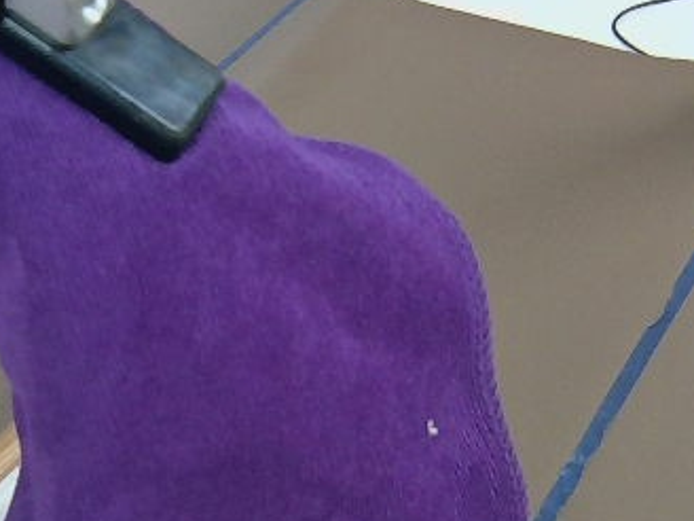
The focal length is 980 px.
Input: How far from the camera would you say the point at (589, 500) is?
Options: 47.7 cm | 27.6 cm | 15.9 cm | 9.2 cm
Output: 47.7 cm
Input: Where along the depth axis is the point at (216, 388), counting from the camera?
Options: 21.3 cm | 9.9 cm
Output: 21.3 cm
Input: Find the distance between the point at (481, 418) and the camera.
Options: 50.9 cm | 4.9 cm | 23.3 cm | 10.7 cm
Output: 23.3 cm
